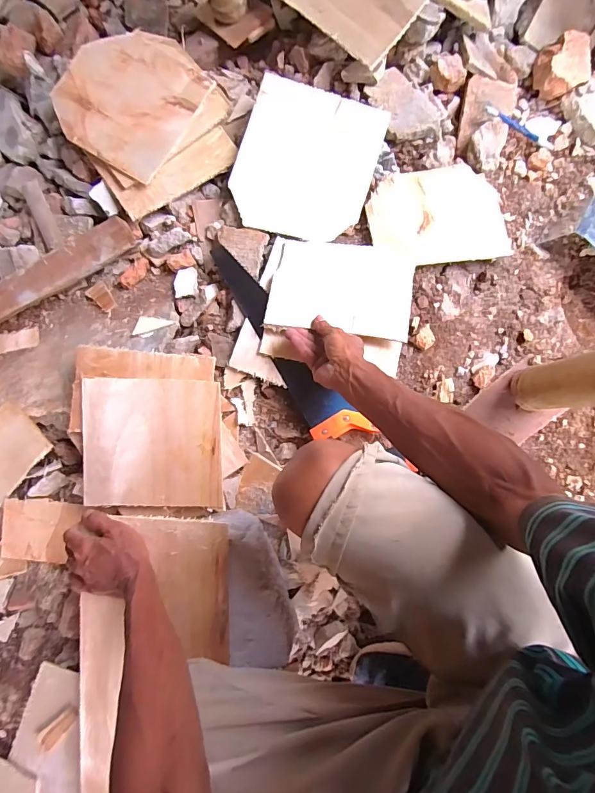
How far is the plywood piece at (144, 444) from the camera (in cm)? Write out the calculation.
Edge pixels: (82, 445), (221, 445)
True size ≈ 21.0 cm
Size in the image = 221 - 82 = 139 px
Focal length ≈ 400 px
Depth = focal length * true size / size in the image = 400 * 21.0 / 139 = 60.4 cm
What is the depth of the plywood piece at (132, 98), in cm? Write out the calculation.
Edge pixels: (82, 46), (180, 151)
True size ≈ 24.5 cm
Size in the image = sqrt((180 - 82)^2 + (151 - 46)^2) = 144 px
Depth = focal length * true size / size in the image = 400 * 24.5 / 144 = 68.1 cm
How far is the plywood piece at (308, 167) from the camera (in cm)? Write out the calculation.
Edge pixels: (332, 92), (284, 236)
True size ≈ 25.1 cm
Size in the image = sqrt((332 - 284)^2 + (236 - 92)^2) = 152 px
Depth = focal length * true size / size in the image = 400 * 25.1 / 152 = 66.1 cm
